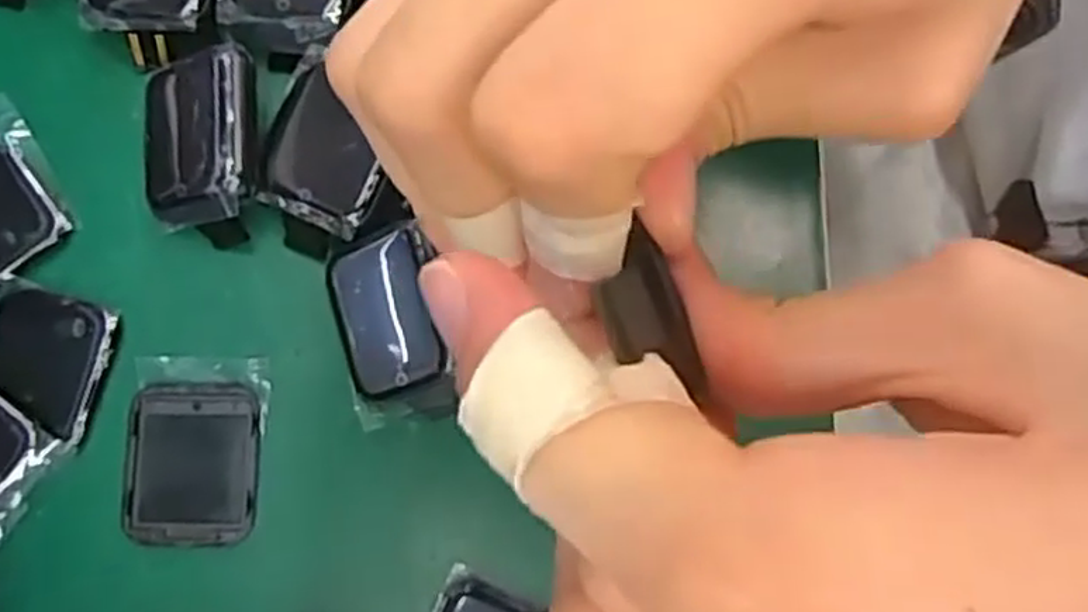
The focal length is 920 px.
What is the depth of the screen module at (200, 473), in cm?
23.8
